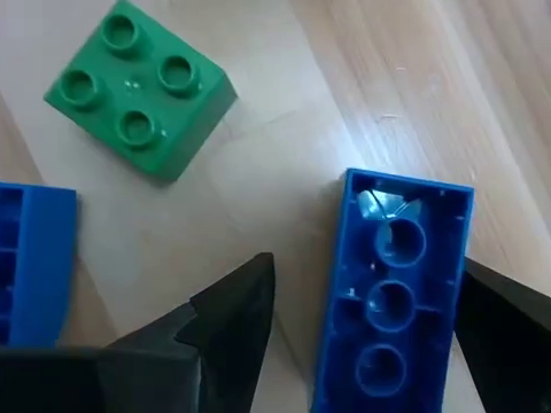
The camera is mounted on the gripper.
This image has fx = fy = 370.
Reading the scene left to right like a line of text, which comes first, the blue brick seen at [393, 287] or the green block seen at [140, 90]? Return JSON.
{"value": "the green block"}
Is the gripper's horizontal pixel coordinate smaller or larger than the green block seen at [140, 90]'s, when x is measured from the left edge of the camera image? Return JSON.
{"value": "larger"}
